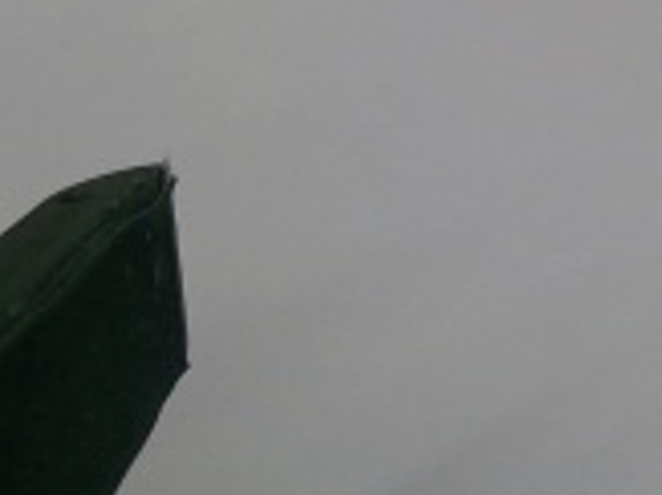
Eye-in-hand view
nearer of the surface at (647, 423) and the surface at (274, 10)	surface at (647, 423)
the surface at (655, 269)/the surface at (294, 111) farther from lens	surface at (294, 111)
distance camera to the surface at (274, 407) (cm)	22
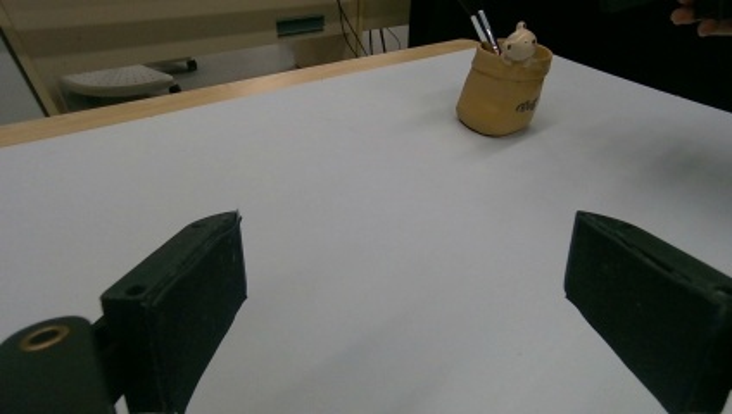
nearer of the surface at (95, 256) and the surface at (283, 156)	surface at (95, 256)
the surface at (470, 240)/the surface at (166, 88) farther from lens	surface at (166, 88)
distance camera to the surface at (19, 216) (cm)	26
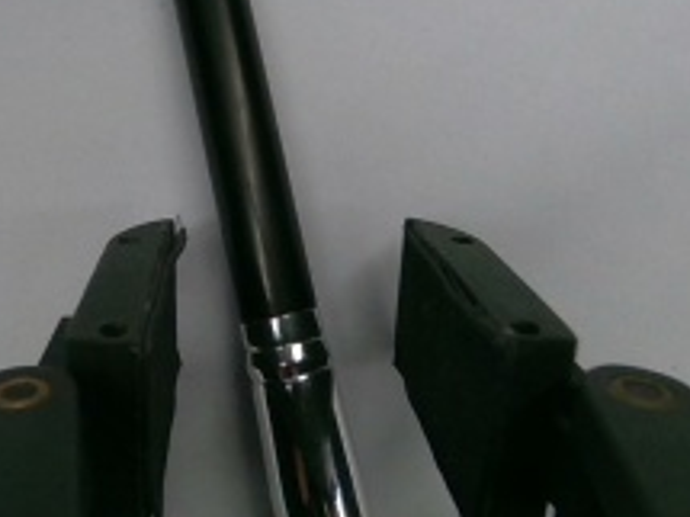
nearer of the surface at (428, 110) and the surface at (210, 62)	surface at (210, 62)
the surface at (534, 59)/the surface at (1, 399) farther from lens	surface at (534, 59)
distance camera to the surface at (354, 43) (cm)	12
